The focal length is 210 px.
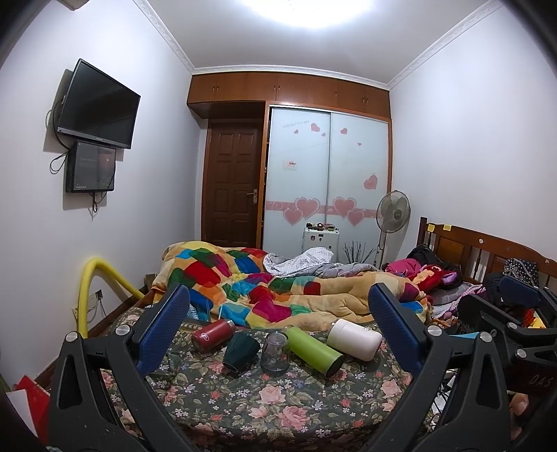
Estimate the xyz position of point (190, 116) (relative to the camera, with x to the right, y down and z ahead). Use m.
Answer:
(-1.157, -1.402, 2.380)

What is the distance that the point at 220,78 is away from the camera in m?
2.13

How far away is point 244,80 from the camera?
2138 mm

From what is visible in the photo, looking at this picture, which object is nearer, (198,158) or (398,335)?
(398,335)

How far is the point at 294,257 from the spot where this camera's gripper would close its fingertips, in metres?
2.34

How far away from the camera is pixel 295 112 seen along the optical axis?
7.347 feet

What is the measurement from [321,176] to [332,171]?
148 mm

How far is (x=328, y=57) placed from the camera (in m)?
1.79

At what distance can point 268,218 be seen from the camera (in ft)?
7.88

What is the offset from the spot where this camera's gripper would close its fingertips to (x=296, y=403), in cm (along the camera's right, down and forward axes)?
(3.4, 33.1, 19.2)

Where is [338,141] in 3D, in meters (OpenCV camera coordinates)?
(0.683, -0.952, 2.268)

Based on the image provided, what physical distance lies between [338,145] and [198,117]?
1.98 metres

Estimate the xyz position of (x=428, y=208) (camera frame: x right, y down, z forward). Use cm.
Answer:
(133.2, -14.0, 157.4)

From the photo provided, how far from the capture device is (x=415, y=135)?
1.72 metres

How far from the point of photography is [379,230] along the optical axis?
237.5cm

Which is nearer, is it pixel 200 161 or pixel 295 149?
pixel 295 149

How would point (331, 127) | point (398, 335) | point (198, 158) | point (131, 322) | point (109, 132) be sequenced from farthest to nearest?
point (198, 158), point (331, 127), point (109, 132), point (131, 322), point (398, 335)

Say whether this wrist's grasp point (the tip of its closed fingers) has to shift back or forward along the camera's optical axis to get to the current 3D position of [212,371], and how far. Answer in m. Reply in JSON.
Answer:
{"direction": "forward", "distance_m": 0.265}

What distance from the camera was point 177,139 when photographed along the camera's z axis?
212.2 cm

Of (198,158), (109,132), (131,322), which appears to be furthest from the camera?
(198,158)

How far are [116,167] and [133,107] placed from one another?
469mm

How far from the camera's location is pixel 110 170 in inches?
40.96

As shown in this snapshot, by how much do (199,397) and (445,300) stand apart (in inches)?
51.61

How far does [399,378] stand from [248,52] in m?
2.74

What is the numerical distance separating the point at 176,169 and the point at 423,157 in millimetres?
2628

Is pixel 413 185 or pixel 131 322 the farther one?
pixel 413 185

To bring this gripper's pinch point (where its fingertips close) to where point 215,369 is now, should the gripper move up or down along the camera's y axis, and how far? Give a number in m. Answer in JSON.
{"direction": "down", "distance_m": 0.309}
